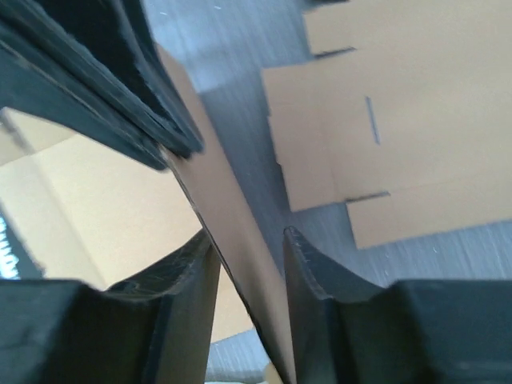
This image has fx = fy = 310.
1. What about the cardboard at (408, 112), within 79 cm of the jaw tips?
Yes
